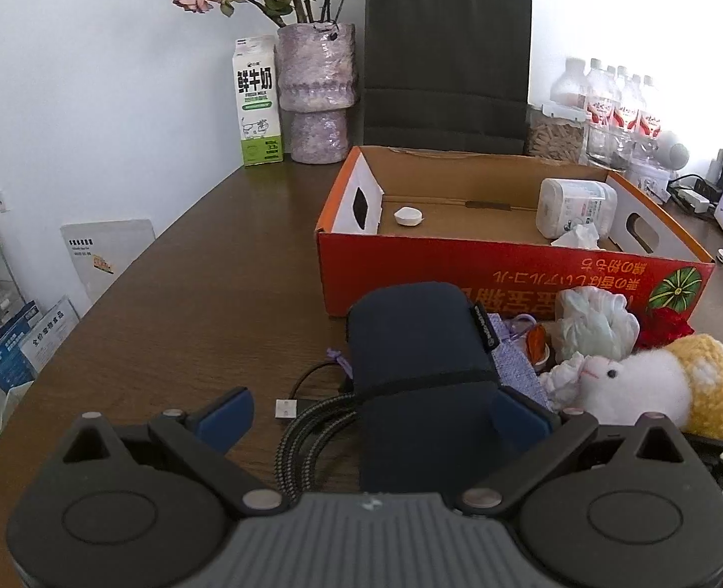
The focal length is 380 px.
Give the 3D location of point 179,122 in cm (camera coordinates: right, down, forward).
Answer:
(-39.9, -37.4, 68.8)

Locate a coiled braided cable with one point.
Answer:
(307, 433)

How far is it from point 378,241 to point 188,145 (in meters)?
0.69

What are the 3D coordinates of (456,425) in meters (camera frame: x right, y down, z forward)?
(0.040, 0.056, 0.149)

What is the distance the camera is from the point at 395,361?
176mm

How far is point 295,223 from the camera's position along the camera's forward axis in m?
0.42

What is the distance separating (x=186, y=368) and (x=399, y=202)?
1.030 feet

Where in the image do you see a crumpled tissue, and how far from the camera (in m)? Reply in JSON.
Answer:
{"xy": [578, 236], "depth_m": 0.322}

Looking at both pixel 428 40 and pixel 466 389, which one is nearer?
pixel 466 389

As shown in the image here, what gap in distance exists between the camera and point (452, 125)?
529mm

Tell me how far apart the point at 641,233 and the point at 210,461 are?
1.398ft

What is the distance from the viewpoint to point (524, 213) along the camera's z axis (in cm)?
42.8

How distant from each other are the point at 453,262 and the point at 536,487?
0.616ft

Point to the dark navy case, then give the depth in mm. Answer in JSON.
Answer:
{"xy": [417, 363], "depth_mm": 173}

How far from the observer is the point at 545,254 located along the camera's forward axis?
0.22 m

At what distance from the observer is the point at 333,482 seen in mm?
178

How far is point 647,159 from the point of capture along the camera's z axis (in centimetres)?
52.1

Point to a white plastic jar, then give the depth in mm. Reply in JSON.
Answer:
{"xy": [575, 207], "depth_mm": 341}

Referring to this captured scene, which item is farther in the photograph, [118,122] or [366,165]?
[118,122]

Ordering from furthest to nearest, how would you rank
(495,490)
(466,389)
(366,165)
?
(366,165) → (466,389) → (495,490)

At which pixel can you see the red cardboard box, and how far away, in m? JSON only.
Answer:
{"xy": [502, 283], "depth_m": 0.243}

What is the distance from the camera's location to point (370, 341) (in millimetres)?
189

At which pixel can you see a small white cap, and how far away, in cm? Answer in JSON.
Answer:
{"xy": [409, 216], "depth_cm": 39.3}
